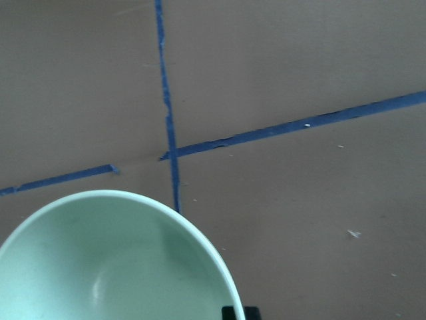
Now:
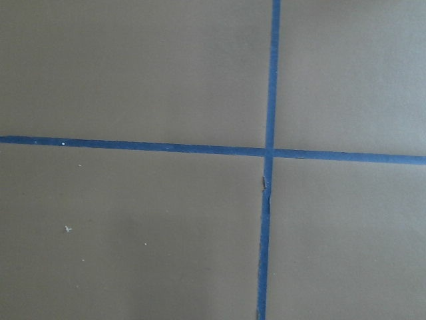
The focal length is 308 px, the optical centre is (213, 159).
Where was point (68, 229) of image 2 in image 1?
[355, 234]
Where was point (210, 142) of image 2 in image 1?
out of view
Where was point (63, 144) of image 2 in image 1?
[308, 125]
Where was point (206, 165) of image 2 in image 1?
out of view
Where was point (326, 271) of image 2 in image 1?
out of view
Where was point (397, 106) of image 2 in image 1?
out of view
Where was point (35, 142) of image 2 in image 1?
[271, 133]
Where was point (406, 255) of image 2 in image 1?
out of view
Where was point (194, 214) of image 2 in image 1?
out of view
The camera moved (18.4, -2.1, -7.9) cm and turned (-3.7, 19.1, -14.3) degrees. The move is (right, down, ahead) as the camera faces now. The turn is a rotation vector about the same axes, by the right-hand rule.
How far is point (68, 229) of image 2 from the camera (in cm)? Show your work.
Match in image 1: (355, 234)
Lens distortion: small
Without the rotation = (355, 234) rotated by (3.7, -19.1, 14.3) degrees = (225, 226)
Shift in x = 225 − 68 = 157 px
Pixels from centre = 225 − 213 = 12 px
Depth = (focal length × move right − pixels from centre × move ahead) ÷ shift = (308 × 18.4 − 12 × (-7.9)) ÷ 157 = (5667.2 − (-94.8)) ÷ 157 = 5762 ÷ 157 = 36.7 cm
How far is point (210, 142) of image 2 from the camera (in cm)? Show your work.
Match in image 1: out of view, so can't triangulate
Depth by eye ≈ 37.2 cm
